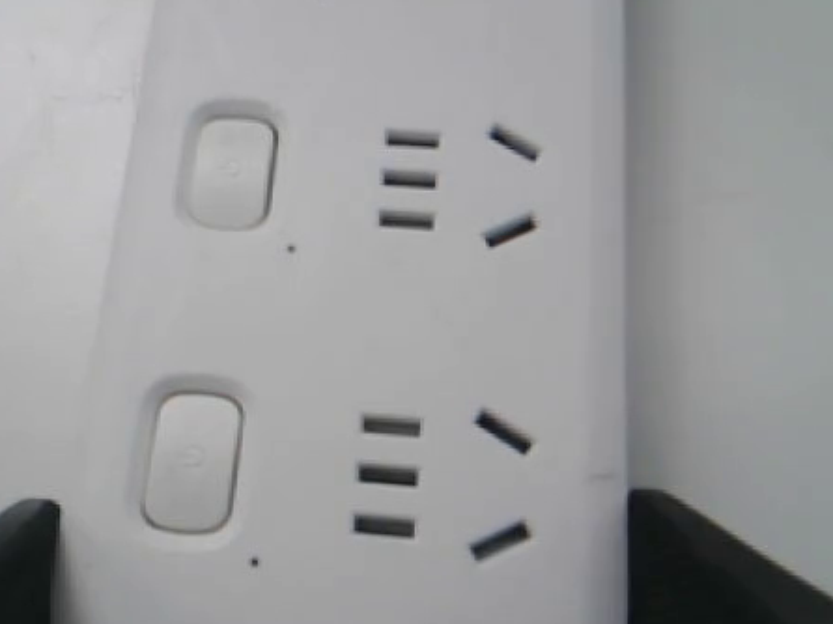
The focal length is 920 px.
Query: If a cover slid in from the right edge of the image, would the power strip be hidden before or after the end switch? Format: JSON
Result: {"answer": "before"}
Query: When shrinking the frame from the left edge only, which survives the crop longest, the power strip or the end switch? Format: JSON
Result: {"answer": "the power strip"}
